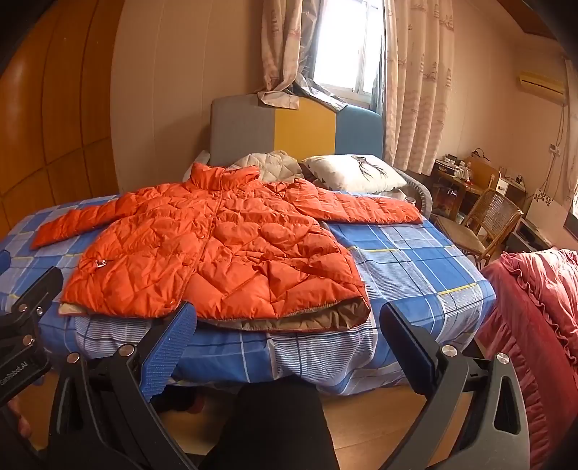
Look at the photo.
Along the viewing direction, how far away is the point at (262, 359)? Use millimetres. 268 mm
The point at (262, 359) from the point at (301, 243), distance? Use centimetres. 21.5 cm
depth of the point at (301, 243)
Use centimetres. 40.9 cm
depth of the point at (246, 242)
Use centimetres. 42.5 cm
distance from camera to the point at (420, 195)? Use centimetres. 105.8 cm
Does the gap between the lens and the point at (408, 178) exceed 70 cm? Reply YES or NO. YES
